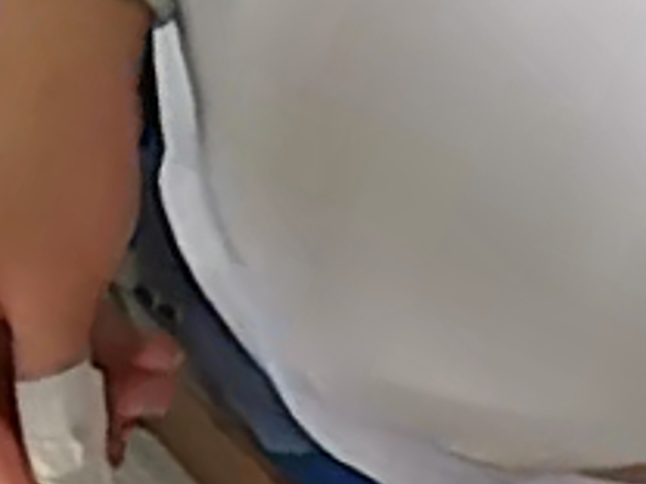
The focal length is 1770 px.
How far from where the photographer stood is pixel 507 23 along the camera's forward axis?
324 mm

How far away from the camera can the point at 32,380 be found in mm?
484

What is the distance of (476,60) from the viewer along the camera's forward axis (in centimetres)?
33.7

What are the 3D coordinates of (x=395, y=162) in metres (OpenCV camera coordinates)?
(0.015, -0.017, 0.375)

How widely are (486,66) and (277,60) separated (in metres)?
0.06

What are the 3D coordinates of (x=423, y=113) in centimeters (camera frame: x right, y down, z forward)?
(2.0, -2.6, 35.8)

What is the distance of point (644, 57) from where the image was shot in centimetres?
30.8

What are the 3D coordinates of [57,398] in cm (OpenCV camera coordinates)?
(-7.3, 4.3, 48.8)

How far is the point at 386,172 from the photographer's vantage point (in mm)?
380

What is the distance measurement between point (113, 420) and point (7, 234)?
0.07 metres

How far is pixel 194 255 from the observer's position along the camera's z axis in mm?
614

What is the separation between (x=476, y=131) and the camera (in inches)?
13.87

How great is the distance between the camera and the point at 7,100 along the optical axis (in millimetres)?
467

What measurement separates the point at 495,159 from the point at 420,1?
0.04m

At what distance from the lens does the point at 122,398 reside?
0.50 m
